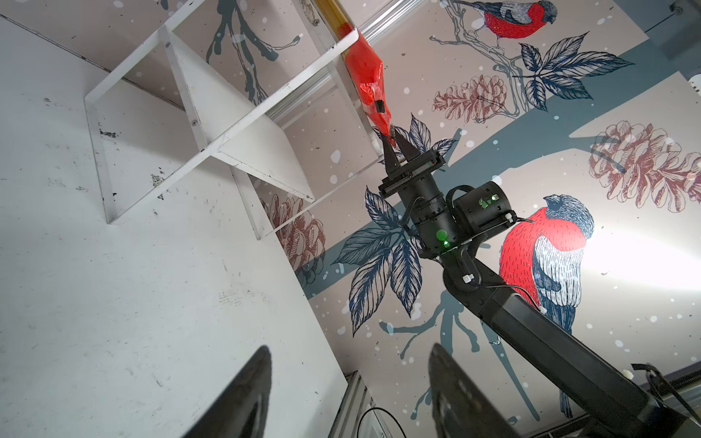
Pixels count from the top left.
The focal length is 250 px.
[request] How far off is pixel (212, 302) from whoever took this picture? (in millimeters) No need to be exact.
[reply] 377 mm
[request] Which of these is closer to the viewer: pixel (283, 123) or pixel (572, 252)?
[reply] pixel (572, 252)
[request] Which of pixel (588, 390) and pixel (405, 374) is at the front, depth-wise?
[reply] pixel (588, 390)
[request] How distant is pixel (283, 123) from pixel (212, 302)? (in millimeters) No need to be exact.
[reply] 543 mm
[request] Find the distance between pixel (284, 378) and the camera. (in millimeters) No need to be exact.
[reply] 423 mm
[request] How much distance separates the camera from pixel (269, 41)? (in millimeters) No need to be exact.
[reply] 584 mm
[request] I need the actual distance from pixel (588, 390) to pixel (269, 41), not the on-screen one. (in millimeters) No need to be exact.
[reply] 789 mm
